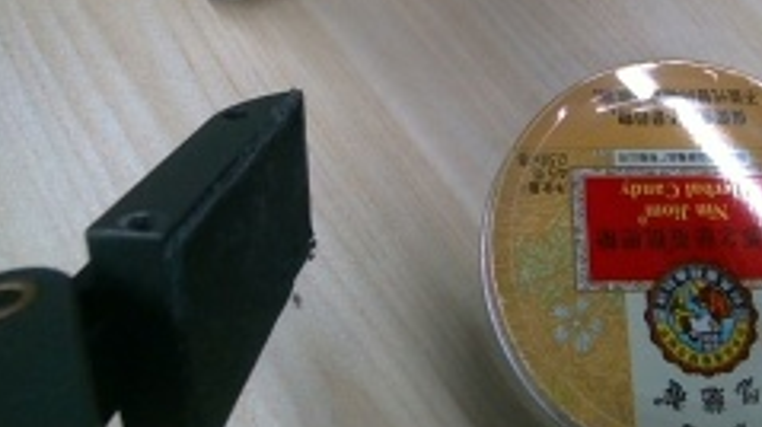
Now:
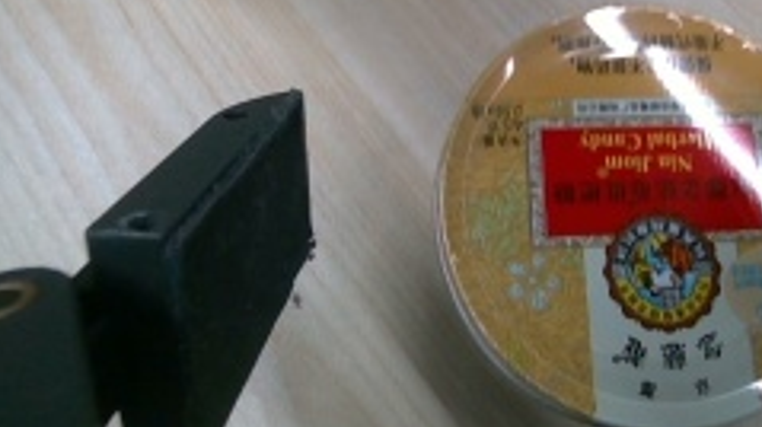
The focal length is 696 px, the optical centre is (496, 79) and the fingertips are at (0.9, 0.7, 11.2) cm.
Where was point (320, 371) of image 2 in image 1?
[367, 407]
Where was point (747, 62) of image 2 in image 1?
out of view
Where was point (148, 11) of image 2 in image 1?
[209, 58]
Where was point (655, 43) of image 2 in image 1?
[692, 96]
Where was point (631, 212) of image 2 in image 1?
[671, 259]
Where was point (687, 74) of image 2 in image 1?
[722, 127]
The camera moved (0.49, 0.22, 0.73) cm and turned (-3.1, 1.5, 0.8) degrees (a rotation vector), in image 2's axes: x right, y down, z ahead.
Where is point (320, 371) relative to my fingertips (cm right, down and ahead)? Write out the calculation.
Same point in image 1: (367, 407)
Lens distortion: small
Corrected for the turn = (367, 407) rotated by (3.1, -1.5, -0.8) degrees = (356, 365)
Parallax in x = 356 - 320 = 36 px
Pixels from centre = 356 - 496 = -140 px
Depth = (focal length × move right - pixels from centre × move ahead) / parallax = (696 × 0.49 - (-140) × 0.73) / 36 = (341.04 - (-102.2)) / 36 = 443.24 / 36 = 12.3 cm
Right of the camera = (x - centre x) × depth / focal length = (320 - 496) × 12.3 / 696 = -3.1 cm
Down from the camera = (y - centre y) × depth / focal length = (371 - 79) × 12.3 / 696 = 5.2 cm
Offset = (right, down, depth) - fingertips = (-3.1, 5.2, 12.3) - (0.9, 0.7, 11.2) = (-4.0, 4.5, 1.1) cm
Is that point where the fingertips would close? no
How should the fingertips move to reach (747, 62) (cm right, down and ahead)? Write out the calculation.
Same point in image 1: out of view, so can't triangulate
Depth ≈ 12.1 cm
Right of the camera = (x - centre x) × depth / focal length = (747 - 496) × 12.1 / 696 = 4.4 cm
Down from the camera = (y - centre y) × depth / focal length = (62 - 79) × 12.1 / 696 = -0.3 cm
Offset = (right, down, depth) - fingertips = (4.4, -0.3, 12.1) - (0.9, 0.7, 11.2) = (3.5, -1.0, 0.9) cm
Is that point where the fingertips would close? maybe
